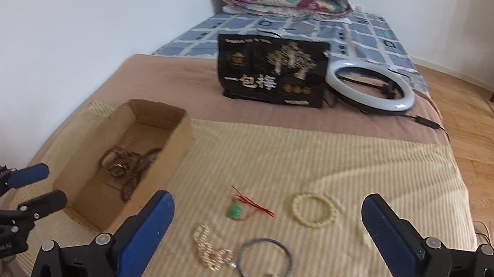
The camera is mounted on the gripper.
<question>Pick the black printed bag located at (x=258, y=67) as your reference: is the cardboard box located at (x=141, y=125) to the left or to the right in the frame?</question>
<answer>left</answer>
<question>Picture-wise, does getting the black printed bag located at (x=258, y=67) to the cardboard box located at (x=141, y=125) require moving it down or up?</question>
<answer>down</answer>
